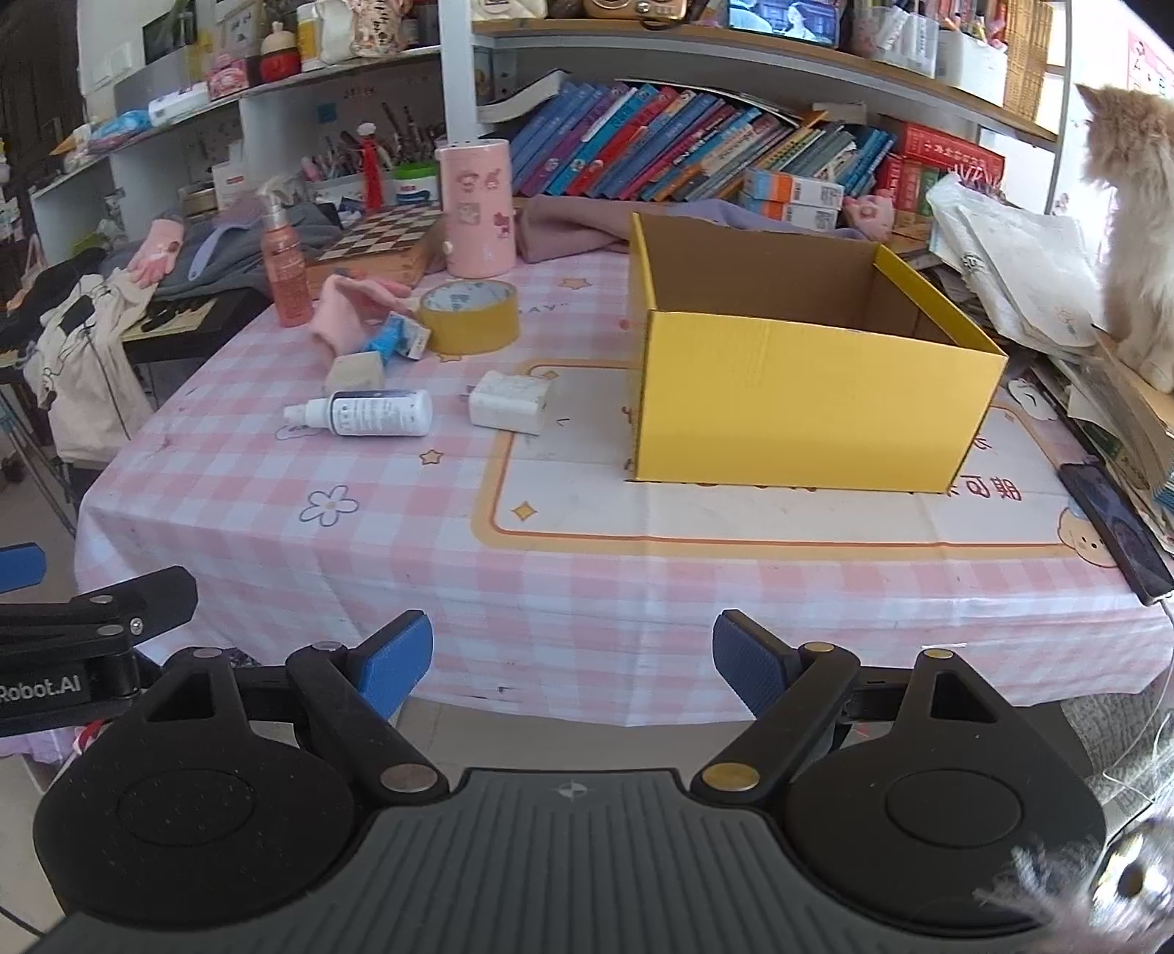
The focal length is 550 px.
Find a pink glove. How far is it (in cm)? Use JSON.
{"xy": [345, 312], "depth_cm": 44.2}
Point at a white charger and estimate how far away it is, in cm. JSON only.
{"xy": [511, 402], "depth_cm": 37.2}
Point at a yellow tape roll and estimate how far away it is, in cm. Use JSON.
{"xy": [468, 314], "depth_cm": 44.7}
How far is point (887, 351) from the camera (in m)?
0.266
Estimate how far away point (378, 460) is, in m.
0.365
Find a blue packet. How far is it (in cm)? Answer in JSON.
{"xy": [397, 338], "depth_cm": 45.3}
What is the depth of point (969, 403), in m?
0.282
